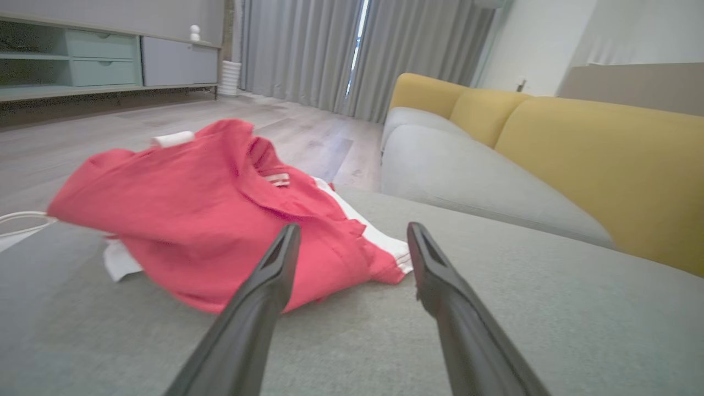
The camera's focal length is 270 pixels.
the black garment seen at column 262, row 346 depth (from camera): not in view
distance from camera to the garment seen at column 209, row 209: 0.19m
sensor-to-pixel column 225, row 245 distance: 0.19m
